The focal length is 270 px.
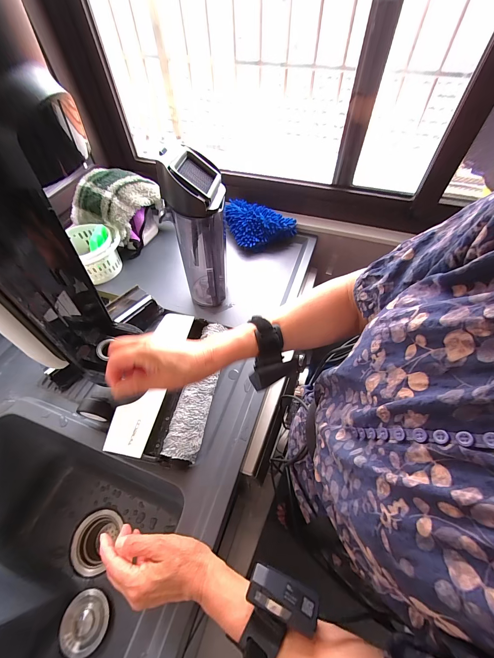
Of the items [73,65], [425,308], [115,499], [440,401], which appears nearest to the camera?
[440,401]

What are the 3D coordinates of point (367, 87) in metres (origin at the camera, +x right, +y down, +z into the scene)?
(0.250, -0.501, 0.549)

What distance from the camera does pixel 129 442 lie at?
0.396 metres

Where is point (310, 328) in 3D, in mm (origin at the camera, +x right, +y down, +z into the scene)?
(89, -1, 373)

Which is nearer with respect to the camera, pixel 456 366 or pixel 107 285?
pixel 456 366

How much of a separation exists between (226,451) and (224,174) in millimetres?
717

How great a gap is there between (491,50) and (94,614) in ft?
3.870

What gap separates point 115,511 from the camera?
585 mm

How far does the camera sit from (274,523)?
1108 millimetres

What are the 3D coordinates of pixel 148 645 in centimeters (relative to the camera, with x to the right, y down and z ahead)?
(-12.0, 38.5, 32.3)

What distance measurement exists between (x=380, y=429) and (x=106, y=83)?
3.227 feet

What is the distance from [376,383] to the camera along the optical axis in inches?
9.49

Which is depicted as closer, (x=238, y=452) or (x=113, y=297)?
(x=238, y=452)

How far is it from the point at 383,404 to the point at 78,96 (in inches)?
38.05

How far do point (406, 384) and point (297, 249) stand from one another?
0.582 m

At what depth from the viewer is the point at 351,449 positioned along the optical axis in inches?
10.19

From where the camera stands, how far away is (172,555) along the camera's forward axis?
0.304m

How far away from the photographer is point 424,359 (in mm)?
209

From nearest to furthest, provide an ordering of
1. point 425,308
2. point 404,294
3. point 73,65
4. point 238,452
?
point 425,308
point 404,294
point 238,452
point 73,65

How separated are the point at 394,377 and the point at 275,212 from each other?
621 millimetres

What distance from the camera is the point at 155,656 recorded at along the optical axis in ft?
1.037

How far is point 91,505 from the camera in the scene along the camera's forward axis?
0.586m

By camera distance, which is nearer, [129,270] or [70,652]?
[70,652]
